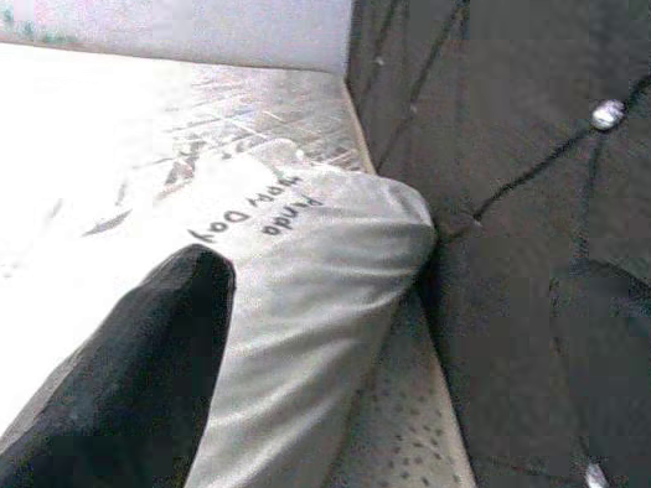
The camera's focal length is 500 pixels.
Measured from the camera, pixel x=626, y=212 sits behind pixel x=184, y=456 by 7.6 inches.
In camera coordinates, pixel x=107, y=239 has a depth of 18.3 inches.
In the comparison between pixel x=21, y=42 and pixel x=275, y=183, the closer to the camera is pixel x=275, y=183.
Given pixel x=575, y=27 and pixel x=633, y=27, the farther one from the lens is pixel x=575, y=27.
